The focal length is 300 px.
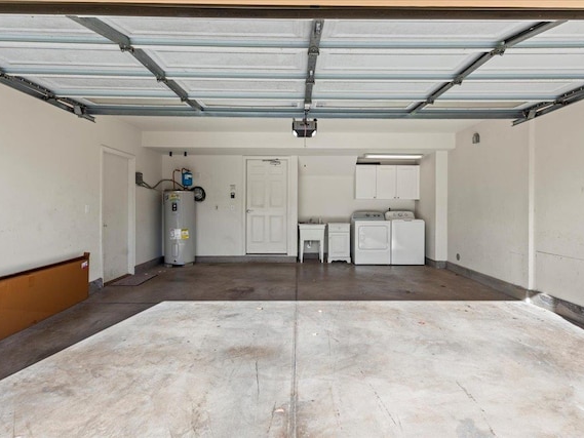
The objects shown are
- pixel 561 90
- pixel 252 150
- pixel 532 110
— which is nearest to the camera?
pixel 561 90

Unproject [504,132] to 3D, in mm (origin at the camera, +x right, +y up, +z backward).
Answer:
(2847, 1154, -3966)

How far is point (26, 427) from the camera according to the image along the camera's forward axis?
161 cm

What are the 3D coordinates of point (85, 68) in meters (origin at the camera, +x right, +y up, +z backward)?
(-1.65, 1.21, -2.46)

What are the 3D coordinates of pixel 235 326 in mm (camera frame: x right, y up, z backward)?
(-538, -1032, -2902)

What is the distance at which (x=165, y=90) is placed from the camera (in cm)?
293

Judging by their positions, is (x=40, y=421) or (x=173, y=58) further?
(x=173, y=58)

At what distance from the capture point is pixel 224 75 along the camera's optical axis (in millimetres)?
2541

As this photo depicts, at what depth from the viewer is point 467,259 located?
4.88m

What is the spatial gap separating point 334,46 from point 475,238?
3956 mm

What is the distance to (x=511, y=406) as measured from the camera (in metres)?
1.71

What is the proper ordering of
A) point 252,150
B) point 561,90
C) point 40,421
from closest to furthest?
point 40,421, point 561,90, point 252,150

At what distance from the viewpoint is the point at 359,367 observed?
215cm

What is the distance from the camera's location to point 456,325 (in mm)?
2875

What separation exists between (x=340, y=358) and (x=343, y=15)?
2.17 meters

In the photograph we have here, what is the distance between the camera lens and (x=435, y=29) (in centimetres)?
182

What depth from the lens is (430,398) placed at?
70.6 inches

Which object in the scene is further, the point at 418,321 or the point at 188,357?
the point at 418,321

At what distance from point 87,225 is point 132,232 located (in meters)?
1.09

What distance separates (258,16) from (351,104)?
2.21m

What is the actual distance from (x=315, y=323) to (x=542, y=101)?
10.7 feet

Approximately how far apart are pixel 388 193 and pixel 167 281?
4612 mm
